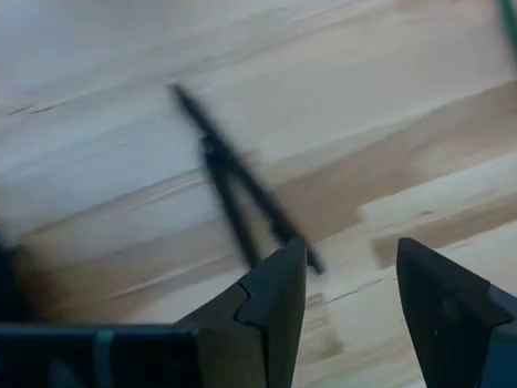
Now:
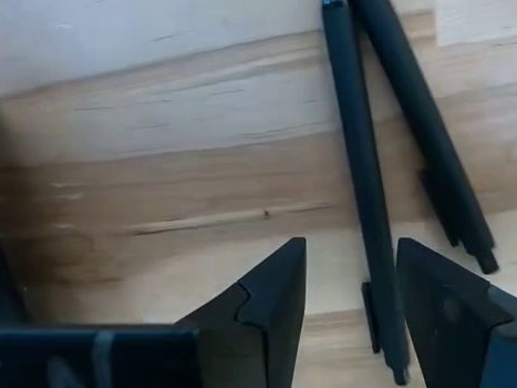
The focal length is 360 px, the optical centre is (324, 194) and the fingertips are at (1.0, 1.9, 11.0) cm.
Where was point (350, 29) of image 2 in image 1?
[220, 164]
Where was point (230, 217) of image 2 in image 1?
[178, 273]
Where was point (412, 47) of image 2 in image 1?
[252, 168]
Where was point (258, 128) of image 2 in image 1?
[176, 223]
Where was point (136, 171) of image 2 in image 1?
[112, 260]
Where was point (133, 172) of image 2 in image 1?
[110, 261]
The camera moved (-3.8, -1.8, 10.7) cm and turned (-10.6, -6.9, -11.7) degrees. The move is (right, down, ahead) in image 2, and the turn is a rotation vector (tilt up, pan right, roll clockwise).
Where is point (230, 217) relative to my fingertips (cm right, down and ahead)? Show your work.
In image 1: (178, 273)
Lens distortion: small
With the camera's turn undone = (178, 273) rotated by (10.6, 6.9, 11.7) degrees = (222, 179)
Disparity in y = 179 - 217 = -38 px
Pixels from centre = 179 - 194 = -15 px
Depth = (focal length * move down - pixels from centre * move ahead) / disparity = (360 * (-1.8) - (-15) * 10.7) / (-38) = (-648 - (-160.5)) / (-38) = -487.5 / (-38) = 12.8 cm
Right of the camera = (x - centre x) * depth / focal length = (230 - 324) * 12.8 / 360 = -3.3 cm
Down from the camera = (y - centre y) * depth / focal length = (217 - 194) * 12.8 / 360 = 0.8 cm
Offset = (right, down, depth) - fingertips = (-3.3, 0.8, 12.8) - (1.0, 1.9, 11.0) = (-4.3, -1.1, 1.8) cm
If I closed now, would that point be between the fingertips? no
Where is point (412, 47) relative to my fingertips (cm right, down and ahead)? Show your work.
In image 1: (252, 168)
Lens distortion: small
With the camera's turn undone = (252, 168) rotated by (10.6, 6.9, 11.7) degrees = (308, 91)
Disparity in x = 308 - 412 = -104 px
Pixels from centre = 308 - 324 = -16 px
Depth = (focal length * move right - pixels from centre * move ahead) / disparity = (360 * (-3.8) - (-16) * 10.7) / (-104) = (-1368 - (-171.2)) / (-104) = -1196.8 / (-104) = 11.5 cm
Right of the camera = (x - centre x) * depth / focal length = (412 - 324) * 11.5 / 360 = 2.8 cm
Down from the camera = (y - centre y) * depth / focal length = (47 - 194) * 11.5 / 360 = -4.7 cm
Offset = (right, down, depth) - fingertips = (2.8, -4.7, 11.5) - (1.0, 1.9, 11.0) = (1.8, -6.6, 0.5) cm
If I closed now, would that point be between the fingertips? no
